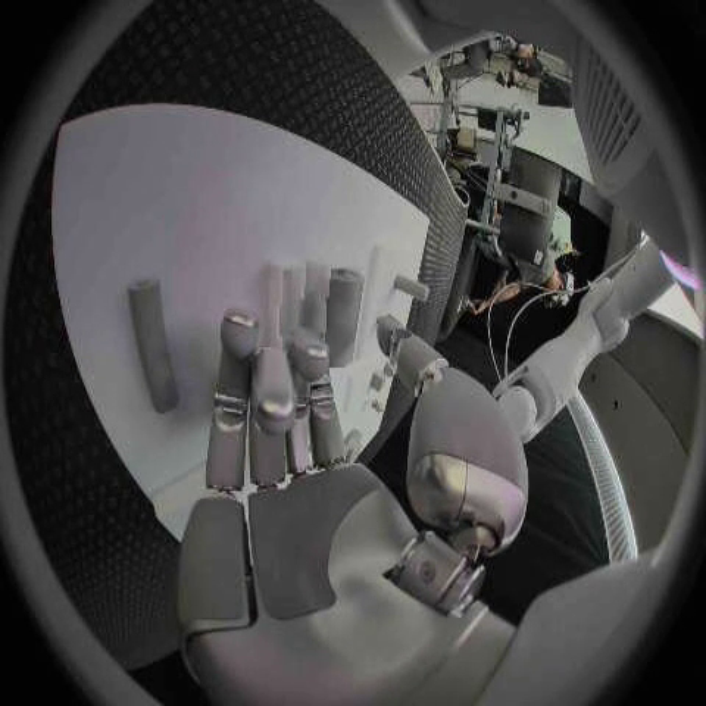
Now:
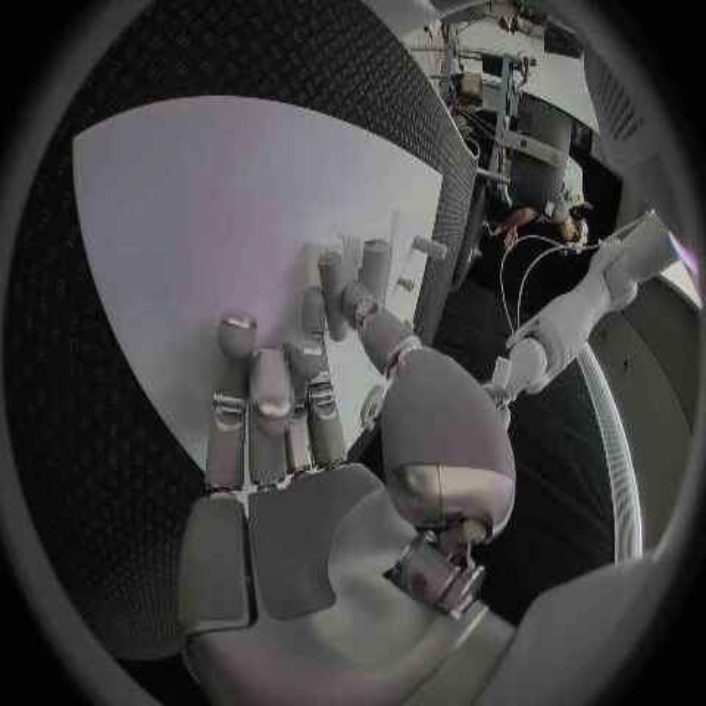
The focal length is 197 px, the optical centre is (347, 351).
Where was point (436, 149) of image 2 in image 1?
[424, 192]
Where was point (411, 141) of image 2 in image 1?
[395, 178]
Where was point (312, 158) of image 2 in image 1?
[282, 177]
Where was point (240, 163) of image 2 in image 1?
[204, 173]
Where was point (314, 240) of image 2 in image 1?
[276, 262]
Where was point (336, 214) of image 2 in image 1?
[305, 239]
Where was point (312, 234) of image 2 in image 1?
[277, 256]
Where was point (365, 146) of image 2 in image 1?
[343, 174]
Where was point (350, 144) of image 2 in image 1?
[326, 170]
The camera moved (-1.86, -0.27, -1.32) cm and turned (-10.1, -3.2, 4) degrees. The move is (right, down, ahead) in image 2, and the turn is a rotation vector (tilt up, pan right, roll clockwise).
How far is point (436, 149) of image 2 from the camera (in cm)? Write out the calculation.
In image 1: (424, 192)
Lens distortion: too large to triangulate
Depth by eye ≈ 21.6 cm
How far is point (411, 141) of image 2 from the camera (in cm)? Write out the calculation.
In image 1: (395, 178)
Lens distortion: too large to triangulate
Depth by eye ≈ 16.4 cm
